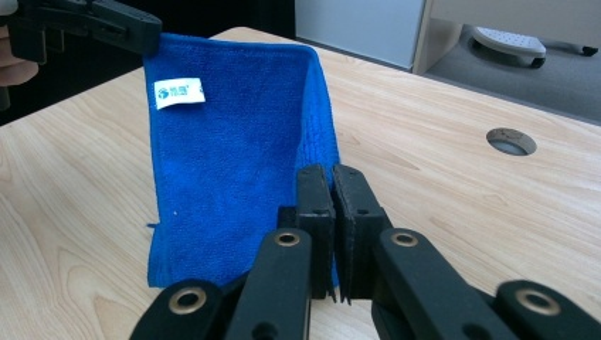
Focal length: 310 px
| the white label long side | 3.3 cm. |
